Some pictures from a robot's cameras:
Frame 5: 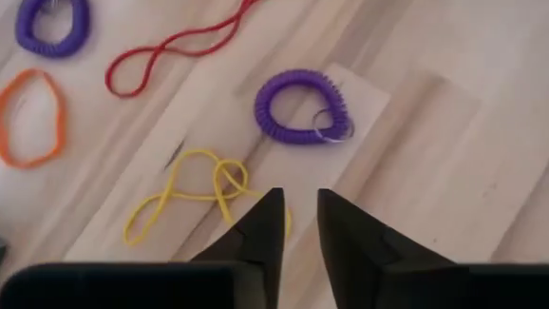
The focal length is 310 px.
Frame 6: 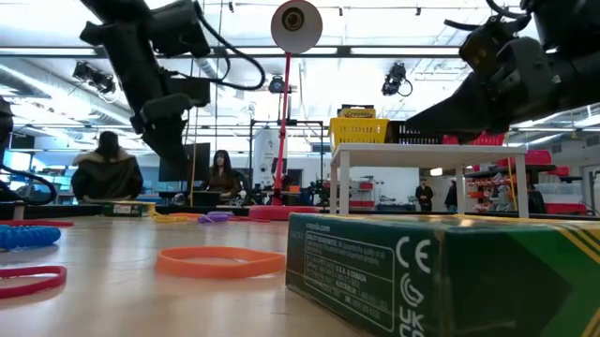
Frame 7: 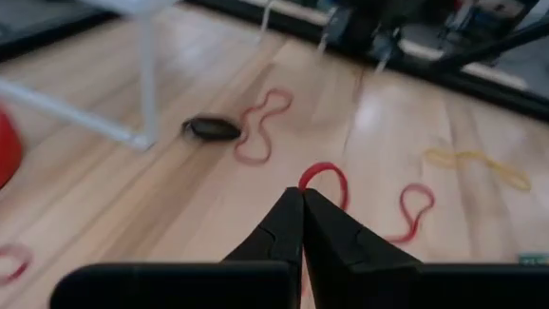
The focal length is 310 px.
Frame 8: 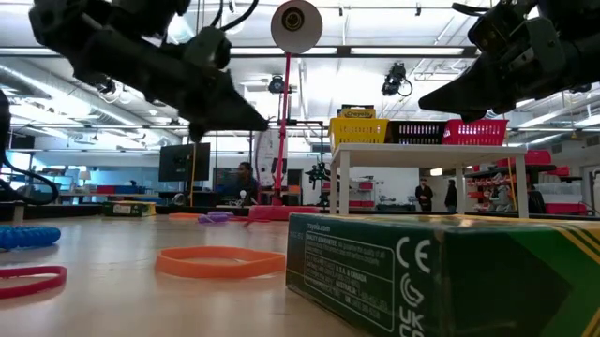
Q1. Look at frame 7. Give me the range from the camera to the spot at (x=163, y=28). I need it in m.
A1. 0.481

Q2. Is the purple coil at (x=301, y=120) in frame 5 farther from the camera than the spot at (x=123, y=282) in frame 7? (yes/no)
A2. Yes

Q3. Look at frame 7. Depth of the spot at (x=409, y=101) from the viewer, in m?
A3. 0.467

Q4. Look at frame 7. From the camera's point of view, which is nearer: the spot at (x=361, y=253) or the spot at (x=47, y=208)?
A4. spot at (x=361, y=253)

